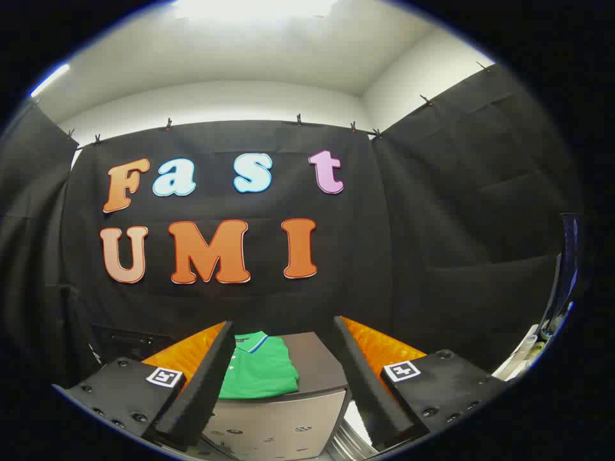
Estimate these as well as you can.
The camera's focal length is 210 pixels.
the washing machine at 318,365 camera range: 419 mm
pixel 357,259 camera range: 1133 mm
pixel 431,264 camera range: 959 mm
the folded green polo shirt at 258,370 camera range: 361 mm
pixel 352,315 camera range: 1078 mm
